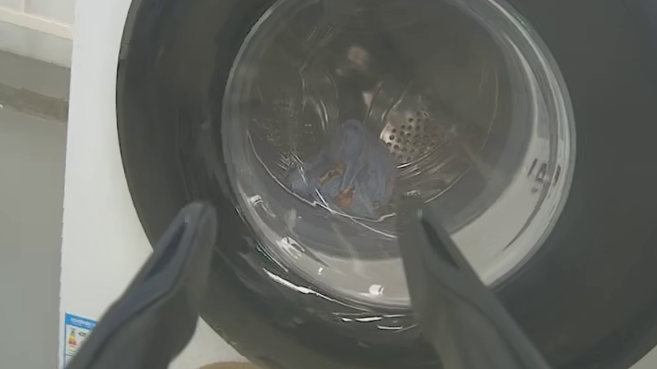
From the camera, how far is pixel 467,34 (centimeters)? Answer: The camera is 37.3 cm from pixel 467,34.
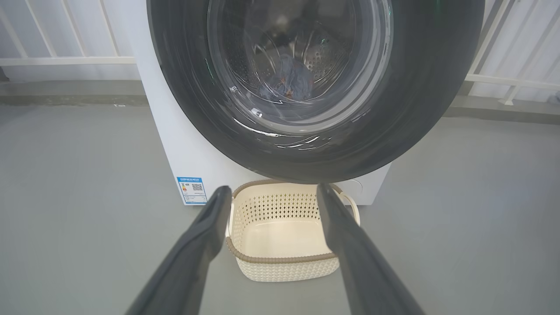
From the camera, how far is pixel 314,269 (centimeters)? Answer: The camera is 40.8 cm from pixel 314,269.
